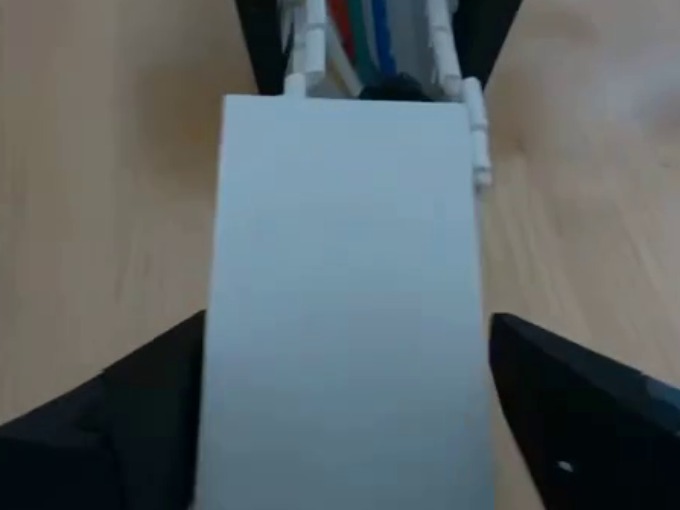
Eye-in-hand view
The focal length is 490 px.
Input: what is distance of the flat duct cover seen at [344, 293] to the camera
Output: 8.2 centimetres
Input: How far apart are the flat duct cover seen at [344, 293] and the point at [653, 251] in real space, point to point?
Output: 12.5 centimetres
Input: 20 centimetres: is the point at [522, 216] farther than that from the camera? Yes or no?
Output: no
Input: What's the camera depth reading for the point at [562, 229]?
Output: 16.0 centimetres
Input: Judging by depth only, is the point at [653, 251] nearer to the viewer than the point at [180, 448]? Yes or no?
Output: no
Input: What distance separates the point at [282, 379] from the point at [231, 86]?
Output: 12.4 centimetres
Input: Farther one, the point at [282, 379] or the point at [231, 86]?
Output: the point at [231, 86]
